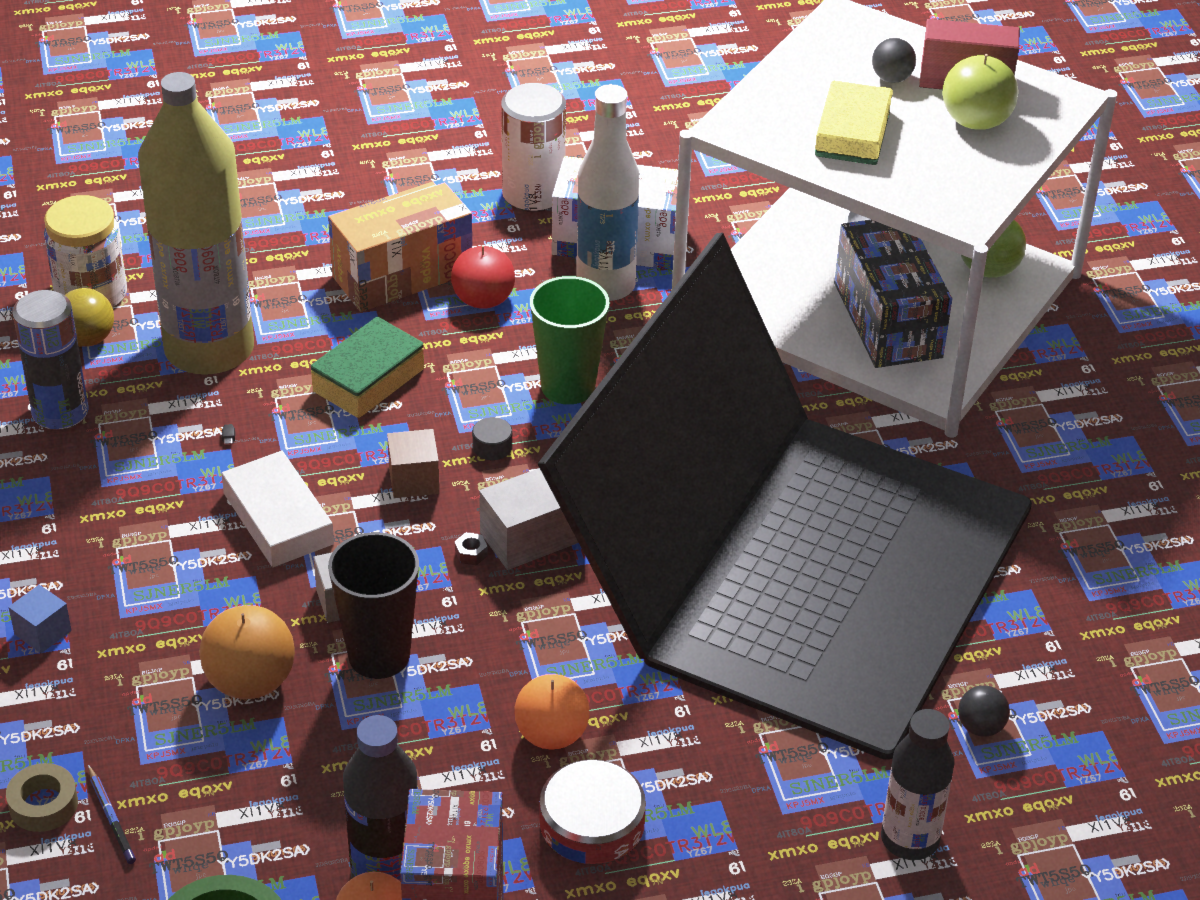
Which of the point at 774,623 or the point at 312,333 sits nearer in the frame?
the point at 774,623

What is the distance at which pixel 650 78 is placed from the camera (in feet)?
9.04

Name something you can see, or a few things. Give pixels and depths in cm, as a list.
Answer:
- can (50,359): 225.8 cm
- block (964,45): 232.5 cm

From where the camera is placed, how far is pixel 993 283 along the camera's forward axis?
97.80 inches

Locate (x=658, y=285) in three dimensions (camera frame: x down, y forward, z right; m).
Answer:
(-0.166, 2.495, 0.059)

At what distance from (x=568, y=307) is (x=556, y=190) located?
0.18 metres

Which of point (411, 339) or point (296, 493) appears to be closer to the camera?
point (296, 493)

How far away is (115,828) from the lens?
77.90 inches

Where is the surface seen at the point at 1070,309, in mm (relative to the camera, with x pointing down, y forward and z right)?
(-141, 2481, 473)

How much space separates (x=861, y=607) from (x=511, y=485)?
0.33 meters

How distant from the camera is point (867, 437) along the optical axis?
233.9 cm

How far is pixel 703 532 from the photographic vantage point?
7.193ft

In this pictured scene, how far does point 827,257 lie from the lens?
98.78 inches

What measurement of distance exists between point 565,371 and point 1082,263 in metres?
0.56

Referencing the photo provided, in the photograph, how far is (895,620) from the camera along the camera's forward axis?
7.062ft

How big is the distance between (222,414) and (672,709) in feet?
1.81

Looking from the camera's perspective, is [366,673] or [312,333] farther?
[312,333]

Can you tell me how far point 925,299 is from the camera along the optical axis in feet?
7.69
